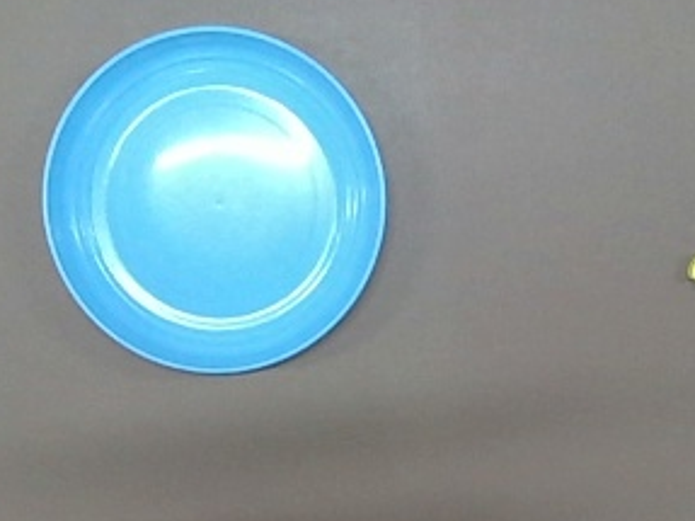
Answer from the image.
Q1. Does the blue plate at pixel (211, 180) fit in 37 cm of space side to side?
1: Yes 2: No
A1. 1

